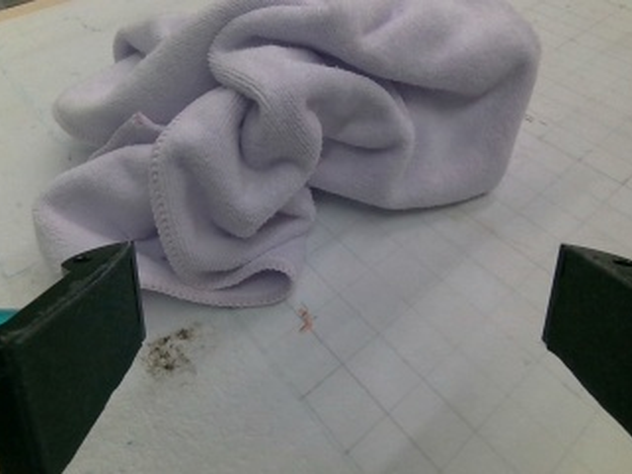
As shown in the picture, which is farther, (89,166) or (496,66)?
(496,66)

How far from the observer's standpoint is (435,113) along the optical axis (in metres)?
0.205

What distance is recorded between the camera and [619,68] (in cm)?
30.0

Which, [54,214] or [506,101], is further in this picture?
[506,101]

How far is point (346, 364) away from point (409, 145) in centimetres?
9.8

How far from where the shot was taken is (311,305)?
18.1 centimetres

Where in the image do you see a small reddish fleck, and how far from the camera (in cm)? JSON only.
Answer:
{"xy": [305, 318], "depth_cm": 17.7}

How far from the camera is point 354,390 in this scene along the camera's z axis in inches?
6.30

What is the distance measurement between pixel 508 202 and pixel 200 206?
15.4cm

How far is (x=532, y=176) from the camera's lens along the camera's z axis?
0.232m

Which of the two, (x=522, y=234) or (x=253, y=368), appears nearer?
(x=253, y=368)

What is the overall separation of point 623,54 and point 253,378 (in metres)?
0.339

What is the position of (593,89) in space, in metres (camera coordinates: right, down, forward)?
(0.180, -0.096, 0.283)

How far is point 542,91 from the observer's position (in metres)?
0.281

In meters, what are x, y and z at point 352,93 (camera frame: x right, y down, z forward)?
(0.014, -0.056, 0.169)

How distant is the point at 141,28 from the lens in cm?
22.3

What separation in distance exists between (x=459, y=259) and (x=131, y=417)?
0.150 m

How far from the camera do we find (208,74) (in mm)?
171
